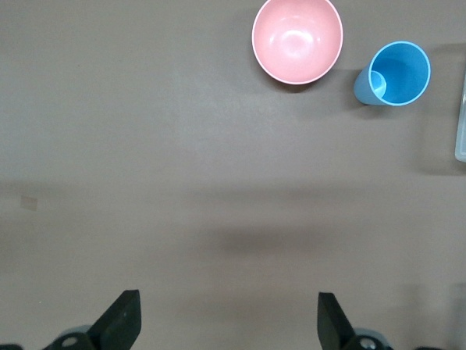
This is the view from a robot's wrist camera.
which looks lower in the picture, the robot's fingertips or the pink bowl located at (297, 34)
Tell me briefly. In the picture, the robot's fingertips appear lower than the pink bowl located at (297, 34).
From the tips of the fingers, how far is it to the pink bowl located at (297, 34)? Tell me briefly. About 443 mm straight-line.
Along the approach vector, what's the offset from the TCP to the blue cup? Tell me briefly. 323 mm ahead.
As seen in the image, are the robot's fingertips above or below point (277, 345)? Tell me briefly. In the image, the robot's fingertips are above point (277, 345).
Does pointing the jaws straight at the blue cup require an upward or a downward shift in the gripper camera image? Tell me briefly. Up, in the image.
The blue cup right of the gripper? Yes.
